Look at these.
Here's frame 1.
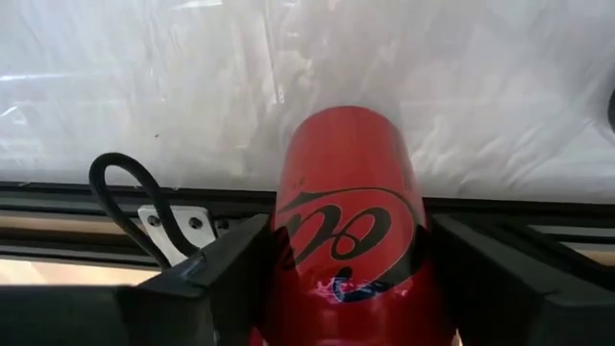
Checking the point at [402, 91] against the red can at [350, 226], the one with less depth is the red can at [350, 226].
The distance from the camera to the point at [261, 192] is 21.0 centimetres.
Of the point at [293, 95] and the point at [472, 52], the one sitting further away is the point at [293, 95].
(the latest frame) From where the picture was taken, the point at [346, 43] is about 15.1 centimetres away.
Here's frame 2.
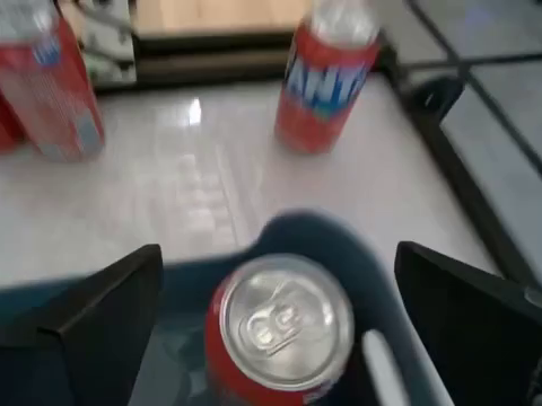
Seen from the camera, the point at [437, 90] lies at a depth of 41.2 centimetres.
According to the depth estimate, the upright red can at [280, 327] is 15.2 centimetres from the camera.
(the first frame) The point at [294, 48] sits 15.5 centimetres from the camera.
